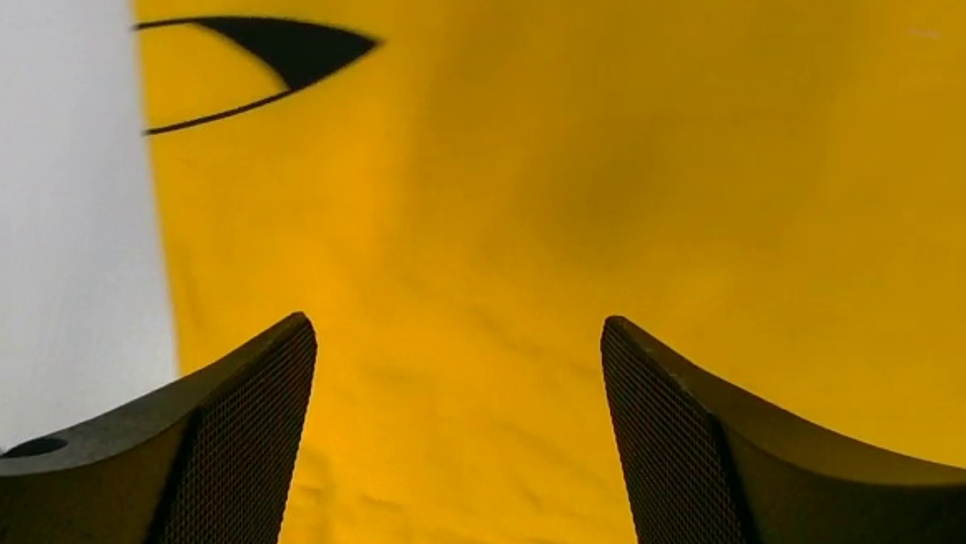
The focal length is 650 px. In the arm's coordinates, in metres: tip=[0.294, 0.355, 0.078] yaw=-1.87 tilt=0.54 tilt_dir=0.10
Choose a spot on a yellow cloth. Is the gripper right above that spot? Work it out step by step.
Yellow cloth: pixel (675, 90)
Going straight down, the gripper lands at: (496, 246)
Gap right in the image ≈ 0.046 m
Gap up in the image ≈ 0.049 m
Image right, in the arm's axes = (cos(yaw), sin(yaw)) = (cos(-1.87), sin(-1.87)) = (-0.295, -0.956)
Image up, in the arm's axes = (-sin(yaw), cos(yaw)) = (0.956, -0.295)
Move = gap right · image right + gap up · image up = 0.046 · (-0.295, -0.956) + 0.049 · (0.956, -0.295) = (0.033, -0.058) m
New position = tip + move = (0.294, 0.355) + (0.033, -0.058) = (0.327, 0.297) m
Distance to move = √(0.033² + (-0.058)²) = 0.067 m
Lined up (within 0.02 m)? 0.067 ≥ 0.02, so no
